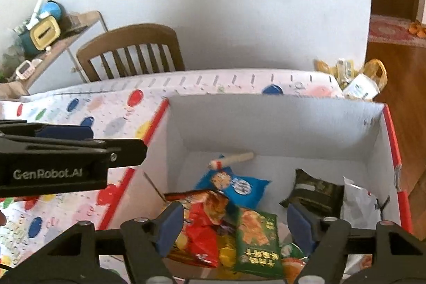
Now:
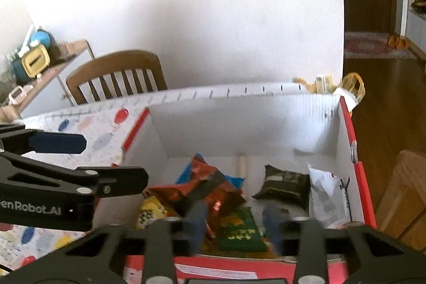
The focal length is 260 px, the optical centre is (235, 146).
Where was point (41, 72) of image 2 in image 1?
[51, 45]
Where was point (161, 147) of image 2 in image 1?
[180, 141]
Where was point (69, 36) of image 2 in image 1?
[81, 7]
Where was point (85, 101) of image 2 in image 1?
[97, 77]
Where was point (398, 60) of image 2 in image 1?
[418, 48]
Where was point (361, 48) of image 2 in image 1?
[381, 32]
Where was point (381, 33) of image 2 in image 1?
[402, 19]
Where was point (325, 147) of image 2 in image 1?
[360, 154]
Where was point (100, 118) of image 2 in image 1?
[112, 99]
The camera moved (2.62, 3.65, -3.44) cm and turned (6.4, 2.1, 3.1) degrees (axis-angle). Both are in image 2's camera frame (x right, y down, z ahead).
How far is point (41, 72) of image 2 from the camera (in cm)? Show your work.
Same point in image 1: (51, 45)
Lens distortion: too large to triangulate
Depth by eye ~ 97.9 cm
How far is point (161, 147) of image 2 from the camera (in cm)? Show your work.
Same point in image 1: (180, 141)
Lens distortion: small
Without the rotation = (180, 141) rotated by (-6.4, -2.1, -3.1) degrees = (170, 173)
Parallax in y = 173 - 147 = 26 px
Pixels from centre = 173 - 146 = 27 px
Depth = (focal length * move down - pixels from centre * move ahead) / parallax = (260 * 3.65 - 27 * (-3.44)) / 26 = (949 - (-92.88)) / 26 = 1041.88 / 26 = 40.1 cm
